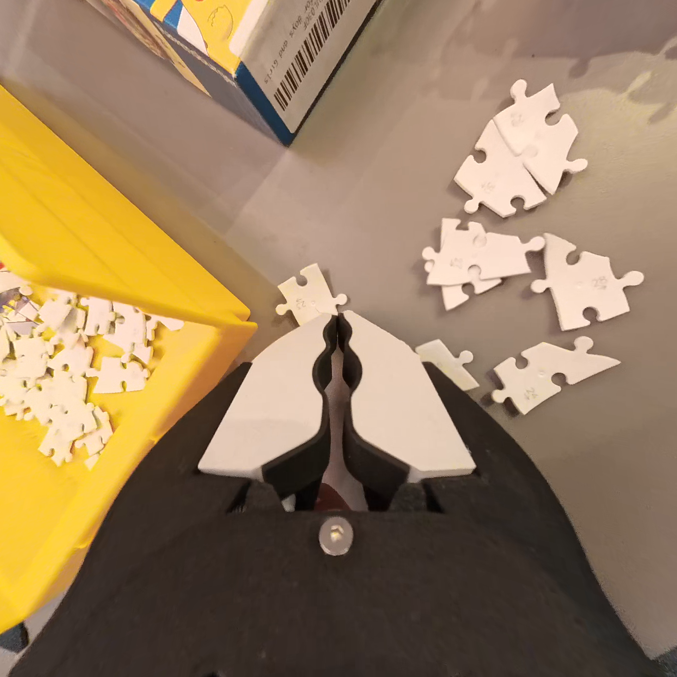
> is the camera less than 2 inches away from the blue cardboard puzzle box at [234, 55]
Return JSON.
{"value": false}
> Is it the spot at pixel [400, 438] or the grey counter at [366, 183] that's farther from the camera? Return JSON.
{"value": "grey counter at [366, 183]"}
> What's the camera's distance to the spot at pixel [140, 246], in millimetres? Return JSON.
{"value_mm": 116}
